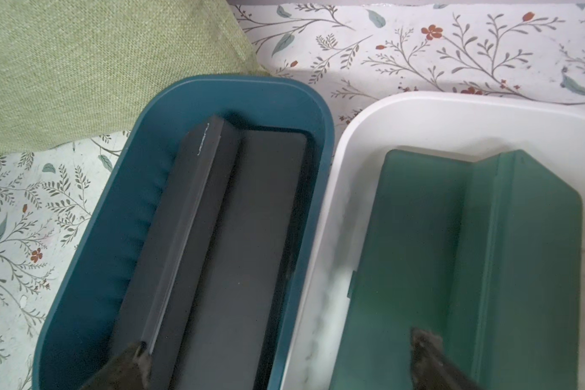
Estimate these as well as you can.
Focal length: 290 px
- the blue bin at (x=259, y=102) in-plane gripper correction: Left 1.9cm / up 4.8cm
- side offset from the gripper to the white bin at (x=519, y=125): Right 14.7cm
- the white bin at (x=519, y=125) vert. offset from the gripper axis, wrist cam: Up 4.6cm
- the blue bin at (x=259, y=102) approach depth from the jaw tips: 18.0cm
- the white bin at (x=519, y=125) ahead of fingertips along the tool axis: 11.5cm
